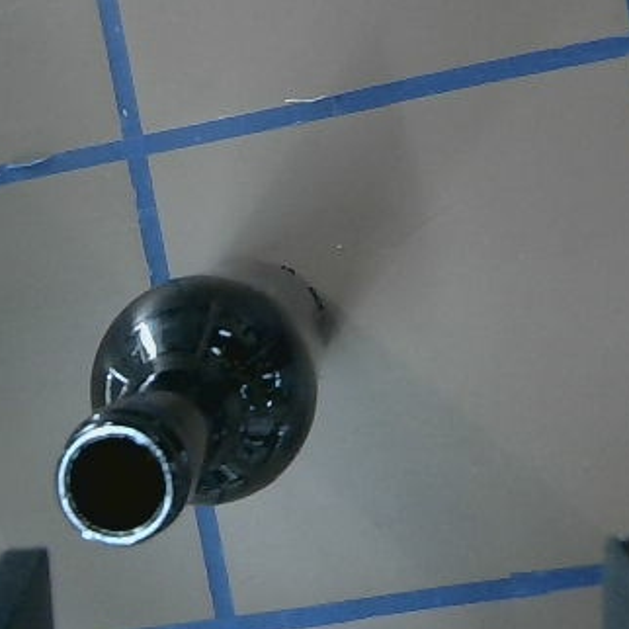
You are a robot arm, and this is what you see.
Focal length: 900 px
The left/right displacement of the bottle relative to the tool tip is 0.03 m to the left.
The axial distance from the jaws to the bottle is 0.11 m.
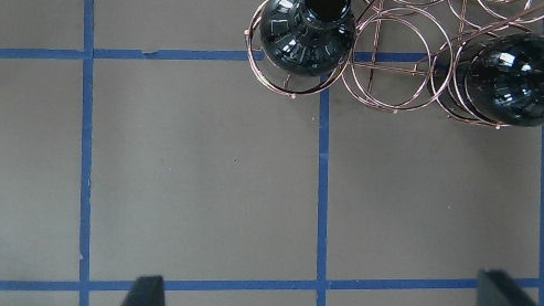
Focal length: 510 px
The left/right displacement of the bottle located at (x=518, y=78) relative to the tool tip is 0.16 m to the right.
The axial distance from the jaws to the bottle located at (x=518, y=78) is 0.21 m.
